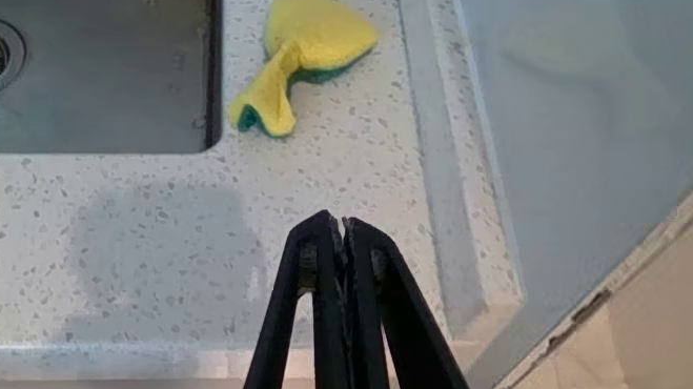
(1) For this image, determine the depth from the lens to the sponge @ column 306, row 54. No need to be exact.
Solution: 0.35 m
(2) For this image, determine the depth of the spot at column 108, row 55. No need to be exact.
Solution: 0.66 m
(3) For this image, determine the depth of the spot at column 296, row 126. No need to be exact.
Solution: 0.35 m
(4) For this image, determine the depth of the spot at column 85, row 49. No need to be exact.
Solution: 0.66 m
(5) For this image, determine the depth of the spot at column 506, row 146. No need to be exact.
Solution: 0.29 m
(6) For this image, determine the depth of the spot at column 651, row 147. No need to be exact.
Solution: 0.20 m
